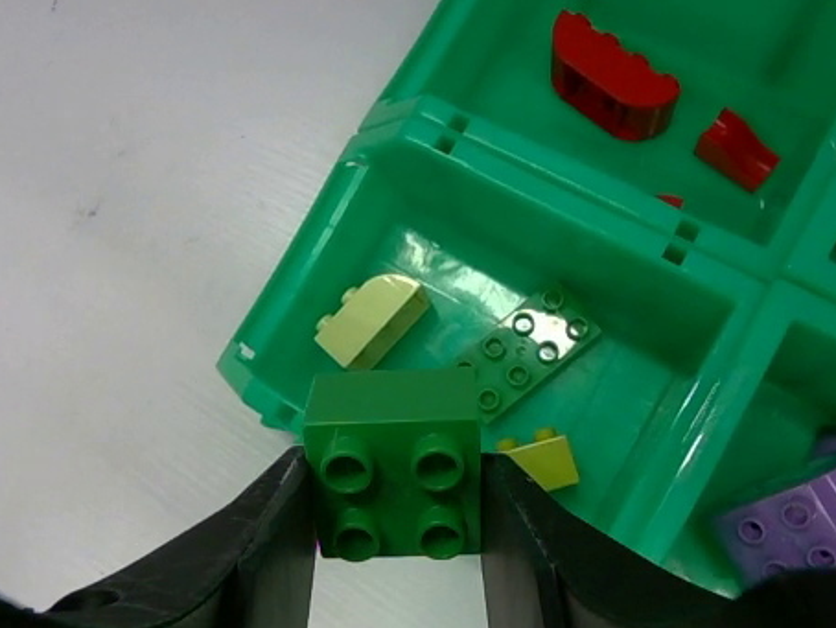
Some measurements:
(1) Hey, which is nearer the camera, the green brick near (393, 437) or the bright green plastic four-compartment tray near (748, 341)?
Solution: Going with the green brick.
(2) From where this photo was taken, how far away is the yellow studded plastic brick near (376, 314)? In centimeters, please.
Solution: Its depth is about 30.2 cm.
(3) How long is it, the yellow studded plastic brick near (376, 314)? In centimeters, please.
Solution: 4.5 cm.
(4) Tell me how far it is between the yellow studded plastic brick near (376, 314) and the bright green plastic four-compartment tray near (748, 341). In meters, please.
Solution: That's roughly 0.142 m.
